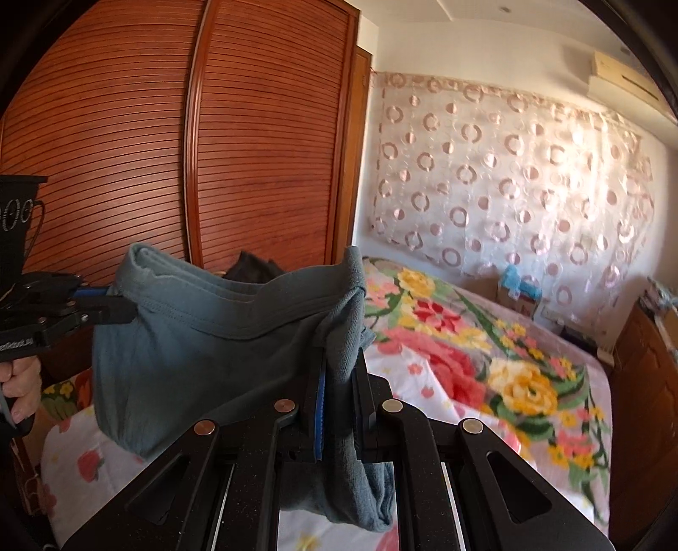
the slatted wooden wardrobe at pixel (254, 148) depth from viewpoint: 77.6 cm
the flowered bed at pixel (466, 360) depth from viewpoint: 78.3 cm
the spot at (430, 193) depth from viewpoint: 175.2 cm
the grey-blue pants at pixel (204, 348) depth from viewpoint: 12.6 cm
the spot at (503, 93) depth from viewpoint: 111.5 cm
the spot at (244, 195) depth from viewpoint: 82.5 cm
